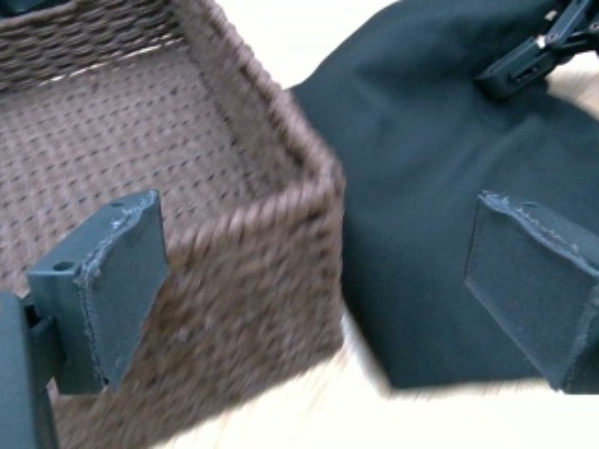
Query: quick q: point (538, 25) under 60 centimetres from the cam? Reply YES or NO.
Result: YES
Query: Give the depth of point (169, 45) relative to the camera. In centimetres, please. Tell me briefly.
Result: The range from the camera to point (169, 45) is 41.6 centimetres.
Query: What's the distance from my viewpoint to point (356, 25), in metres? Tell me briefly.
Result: The camera is separated from point (356, 25) by 0.447 metres.
